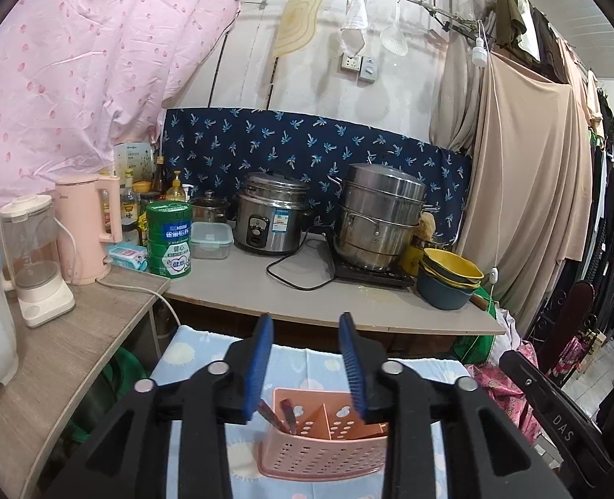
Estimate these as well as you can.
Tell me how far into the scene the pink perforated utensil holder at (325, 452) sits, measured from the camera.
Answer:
Around 20.2 centimeters.
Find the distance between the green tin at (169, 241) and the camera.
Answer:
Around 56.7 centimeters.
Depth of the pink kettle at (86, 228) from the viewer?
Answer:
Around 40.5 centimeters.
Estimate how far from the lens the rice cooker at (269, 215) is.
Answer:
Around 80.8 centimeters.
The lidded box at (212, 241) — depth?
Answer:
Around 73.3 centimeters.
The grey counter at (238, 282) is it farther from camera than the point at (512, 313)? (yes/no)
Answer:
No.
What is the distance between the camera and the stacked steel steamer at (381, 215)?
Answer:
Around 73.3 centimeters.
